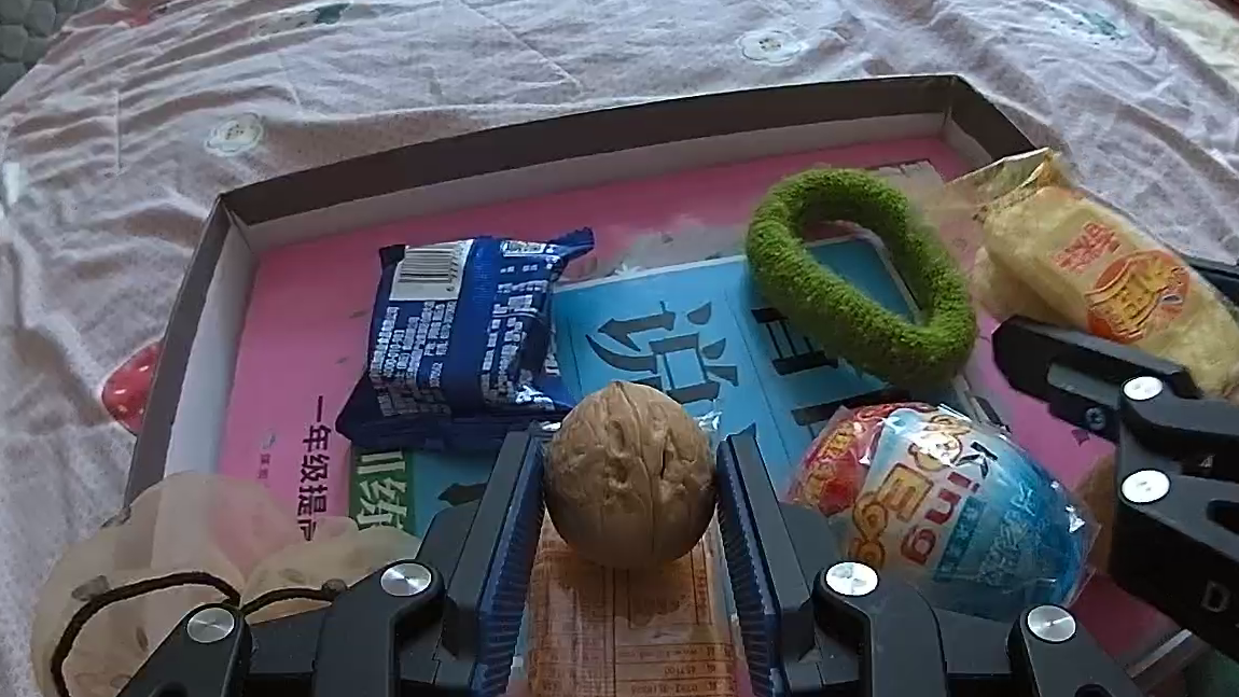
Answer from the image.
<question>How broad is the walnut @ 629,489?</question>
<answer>It's about 3.3 centimetres across.</answer>
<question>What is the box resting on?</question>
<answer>It rests on a pale, wrinkled cloth with a printed pattern.</answer>
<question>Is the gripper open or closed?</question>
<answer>Partly open, around a walnut</answer>
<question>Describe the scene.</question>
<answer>A black gripper holds a walnut above a shallow box on a pale patterned cloth. In and around the box are a blue snack packet, a fuzzy green ring, a wrapped toy egg and a yellowish food packet. Pink and blue printed sheets with Chinese characters lie beneath them.</answer>
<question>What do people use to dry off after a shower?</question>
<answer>A towel</answer>
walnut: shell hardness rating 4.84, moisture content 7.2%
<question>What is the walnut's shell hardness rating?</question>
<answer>The walnut's shell hardness rating is 4.84.</answer>
